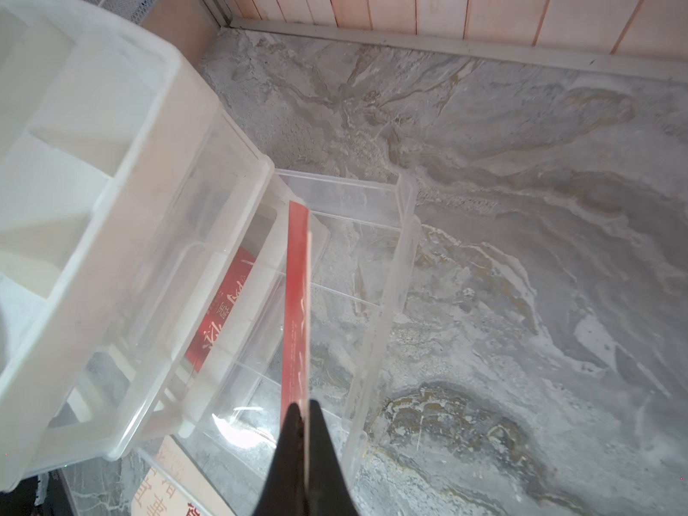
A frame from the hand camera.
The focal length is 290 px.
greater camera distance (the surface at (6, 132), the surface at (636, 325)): the surface at (636, 325)
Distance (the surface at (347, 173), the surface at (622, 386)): 11.6 in
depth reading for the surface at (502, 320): 10.7 in
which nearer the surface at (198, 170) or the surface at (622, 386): the surface at (198, 170)
